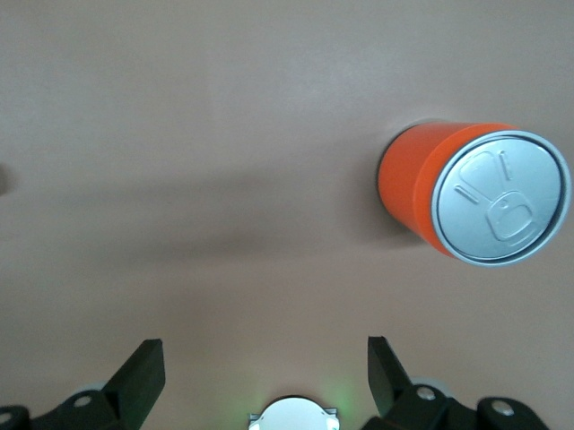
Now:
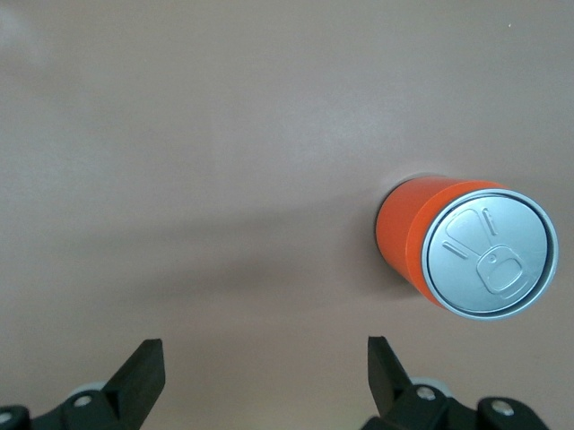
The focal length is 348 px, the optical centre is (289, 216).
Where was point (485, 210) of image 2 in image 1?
[502, 153]
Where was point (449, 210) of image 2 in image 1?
[464, 152]
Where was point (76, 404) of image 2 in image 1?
on the gripper
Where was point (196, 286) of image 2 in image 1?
[191, 231]
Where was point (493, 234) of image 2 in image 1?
[507, 178]
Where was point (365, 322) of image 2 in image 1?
[362, 271]
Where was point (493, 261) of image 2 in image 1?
[504, 207]
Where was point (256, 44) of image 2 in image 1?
out of view
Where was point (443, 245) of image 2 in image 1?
[455, 189]
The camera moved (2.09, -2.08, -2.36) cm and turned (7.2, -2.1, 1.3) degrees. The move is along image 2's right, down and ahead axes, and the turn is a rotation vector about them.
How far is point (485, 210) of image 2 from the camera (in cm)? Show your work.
Match in image 1: (502, 153)
Lens distortion: small
With the camera's turn undone = (502, 153) rotated by (-7.2, 2.1, -1.3) degrees = (515, 191)
Shift in x = 515 - 485 = 30 px
Pixels from centre = 515 - 289 = 226 px
Depth = (focal length * move right - pixels from centre * move ahead) / shift = (348 * 2.09 - 226 * (-2.36)) / 30 = (727.32 - (-533.36)) / 30 = 1260.68 / 30 = 42.0 cm
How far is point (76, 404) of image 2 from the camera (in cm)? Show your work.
Match in image 1: it moves with the camera, so can't triangulate
Depth: about 10.8 cm
